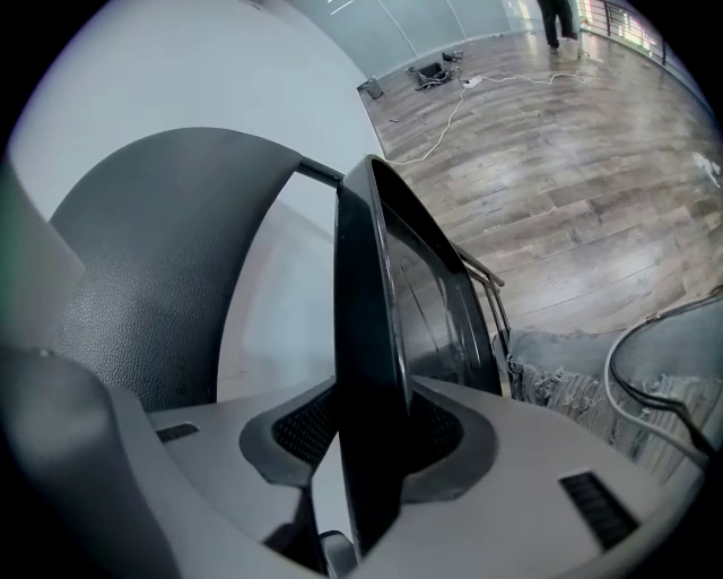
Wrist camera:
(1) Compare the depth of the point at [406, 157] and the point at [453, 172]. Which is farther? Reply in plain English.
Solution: Between the point at [406, 157] and the point at [453, 172], the more distant from the lens is the point at [406, 157].
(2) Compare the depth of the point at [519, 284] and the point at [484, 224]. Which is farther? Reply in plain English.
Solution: Between the point at [519, 284] and the point at [484, 224], the more distant from the lens is the point at [484, 224].
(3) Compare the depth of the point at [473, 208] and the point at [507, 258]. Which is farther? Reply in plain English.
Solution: Between the point at [473, 208] and the point at [507, 258], the more distant from the lens is the point at [473, 208].
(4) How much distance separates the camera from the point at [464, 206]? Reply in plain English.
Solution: Seen from the camera, the point at [464, 206] lies at a depth of 0.730 m.
